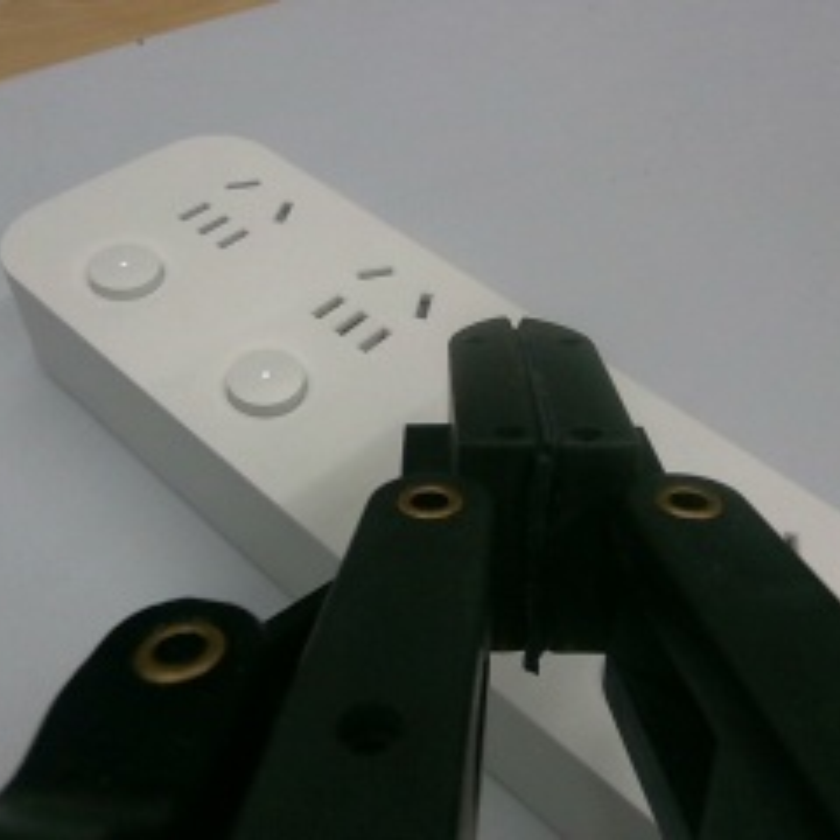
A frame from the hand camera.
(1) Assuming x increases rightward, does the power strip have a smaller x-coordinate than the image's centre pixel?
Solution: yes
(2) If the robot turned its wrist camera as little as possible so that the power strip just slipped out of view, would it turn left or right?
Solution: right
